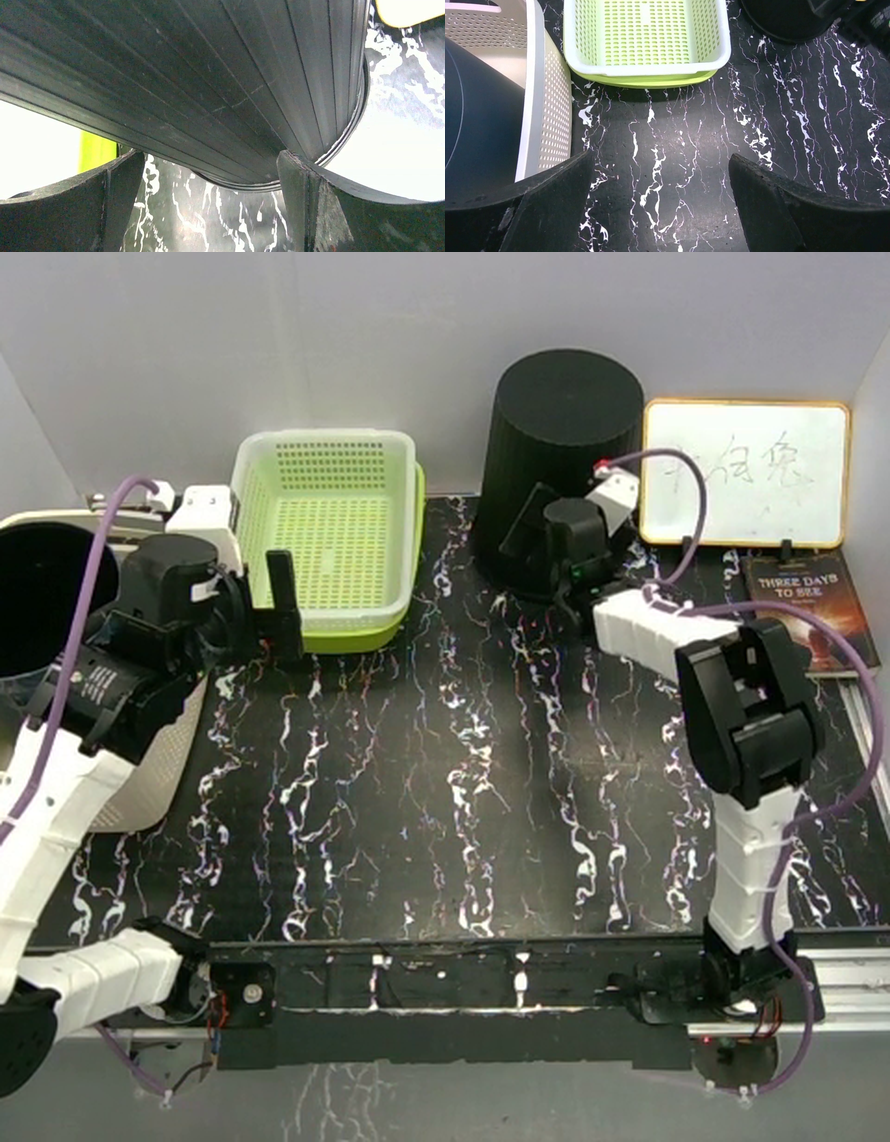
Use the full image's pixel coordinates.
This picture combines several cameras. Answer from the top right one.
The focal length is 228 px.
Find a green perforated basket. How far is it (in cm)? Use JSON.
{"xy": [647, 36], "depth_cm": 46.7}
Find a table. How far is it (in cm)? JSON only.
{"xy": [660, 157], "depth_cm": 43.7}
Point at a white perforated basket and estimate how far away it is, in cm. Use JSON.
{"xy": [550, 121], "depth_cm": 31.0}
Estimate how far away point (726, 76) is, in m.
0.479
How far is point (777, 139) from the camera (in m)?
0.465
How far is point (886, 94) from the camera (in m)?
0.506
